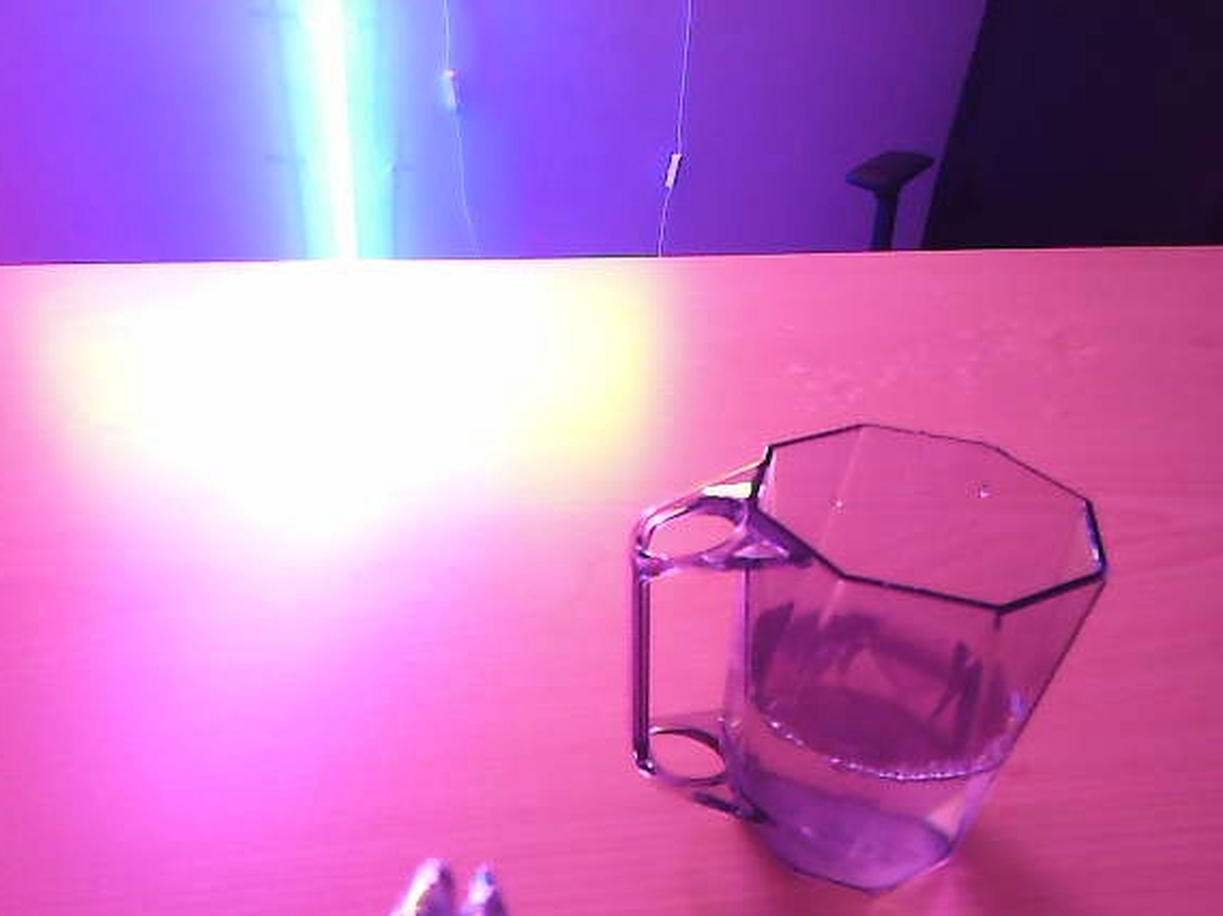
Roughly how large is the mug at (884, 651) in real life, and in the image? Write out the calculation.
Physical span ≈ 9.9 cm
Endpoints: (643, 518), (1022, 728)
Apparent span = √((1022 − 643)² + (728 − 518)²) = 433 px
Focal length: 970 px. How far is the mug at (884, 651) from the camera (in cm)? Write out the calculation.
Depth = focal length × physical span ÷ apparent span = 970 × 9.9 ÷ 433 = 22.2 cm
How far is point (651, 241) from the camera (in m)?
1.845
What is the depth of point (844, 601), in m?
0.207
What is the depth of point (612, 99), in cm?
169.9
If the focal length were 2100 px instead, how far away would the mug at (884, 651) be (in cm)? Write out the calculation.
Depth = focal length × physical span ÷ apparent span = 2100 × 9.9 ÷ 433 = 48.0 cm
